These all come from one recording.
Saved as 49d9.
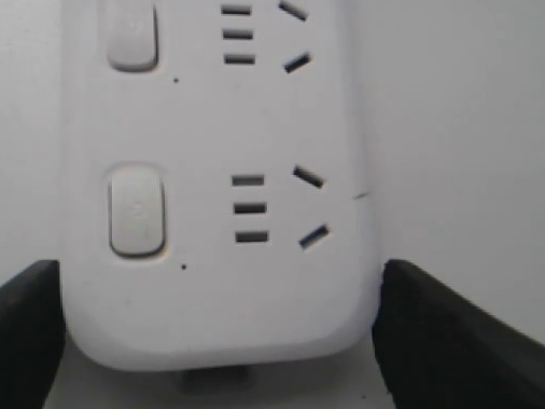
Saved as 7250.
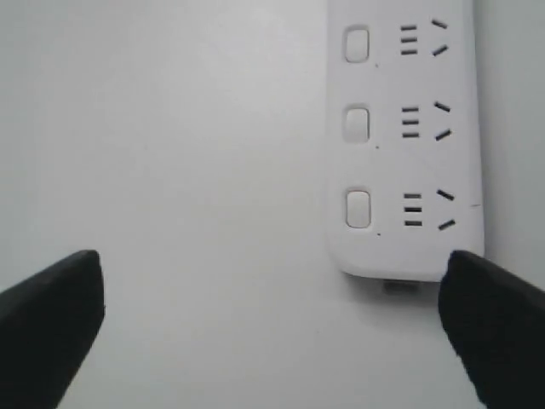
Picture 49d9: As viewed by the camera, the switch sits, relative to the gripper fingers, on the left.
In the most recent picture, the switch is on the right.
